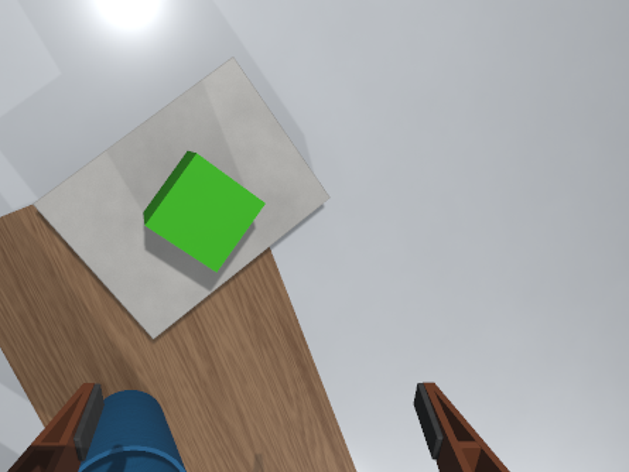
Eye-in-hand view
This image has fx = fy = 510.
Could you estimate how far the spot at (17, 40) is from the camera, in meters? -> I'd say 0.340 meters.
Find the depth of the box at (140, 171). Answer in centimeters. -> About 36.2 centimeters from the camera.
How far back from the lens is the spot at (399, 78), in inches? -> Close to 17.6 inches.
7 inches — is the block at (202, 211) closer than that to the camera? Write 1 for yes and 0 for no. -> 0
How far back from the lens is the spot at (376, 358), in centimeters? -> Roughly 49.4 centimeters from the viewpoint.
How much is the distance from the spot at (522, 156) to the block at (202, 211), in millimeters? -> My estimate is 332 millimeters.
